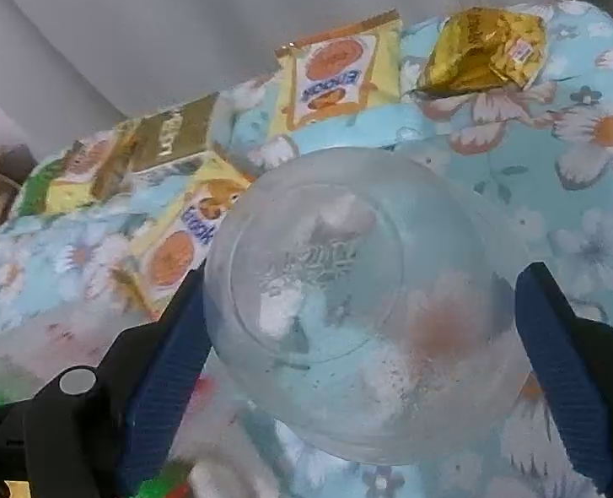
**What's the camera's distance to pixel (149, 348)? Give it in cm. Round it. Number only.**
9

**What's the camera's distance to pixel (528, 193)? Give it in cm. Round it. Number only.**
22

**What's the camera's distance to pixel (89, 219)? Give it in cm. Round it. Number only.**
38

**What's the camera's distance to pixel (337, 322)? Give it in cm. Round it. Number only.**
11

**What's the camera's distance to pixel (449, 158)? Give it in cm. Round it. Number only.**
25

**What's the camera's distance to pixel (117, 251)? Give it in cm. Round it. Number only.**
35

